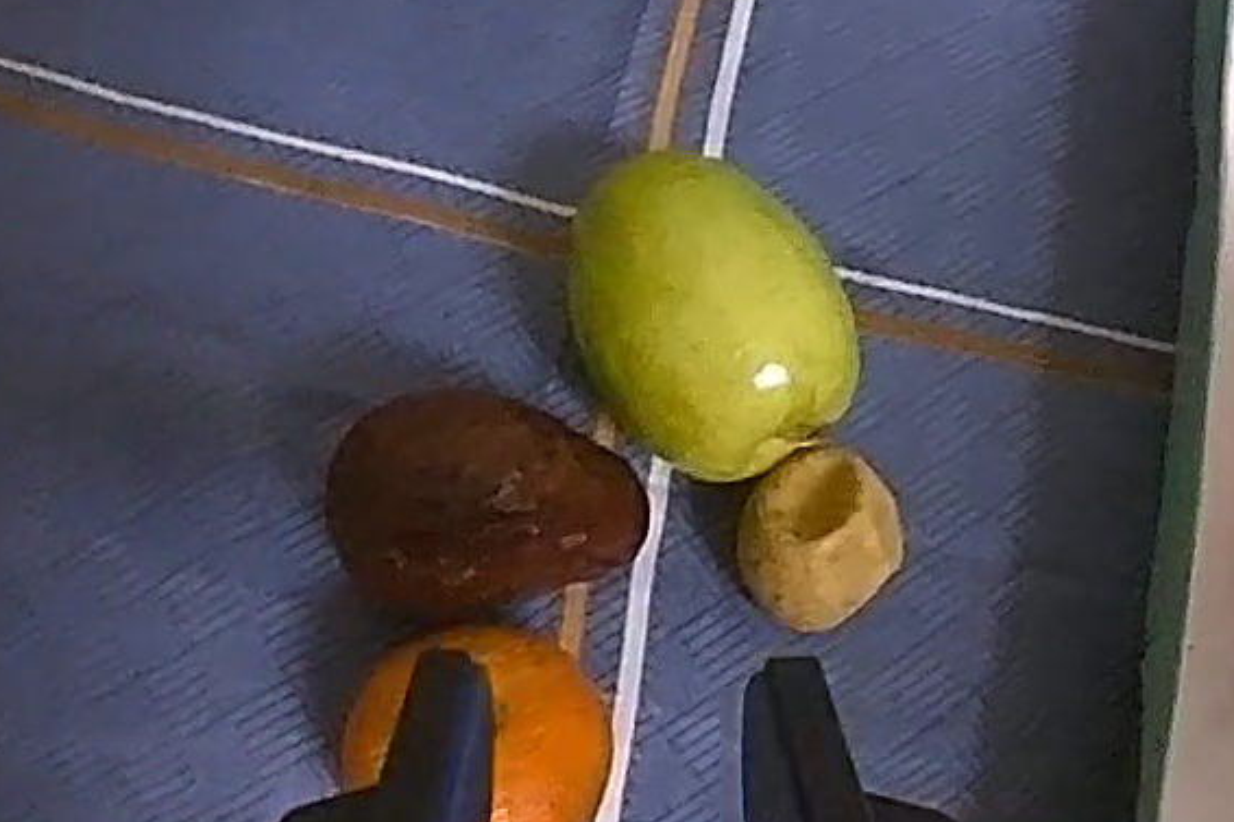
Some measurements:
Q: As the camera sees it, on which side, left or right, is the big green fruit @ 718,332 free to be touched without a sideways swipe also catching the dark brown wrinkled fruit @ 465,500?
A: right
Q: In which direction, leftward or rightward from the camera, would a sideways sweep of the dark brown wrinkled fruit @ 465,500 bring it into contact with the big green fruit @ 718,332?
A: rightward
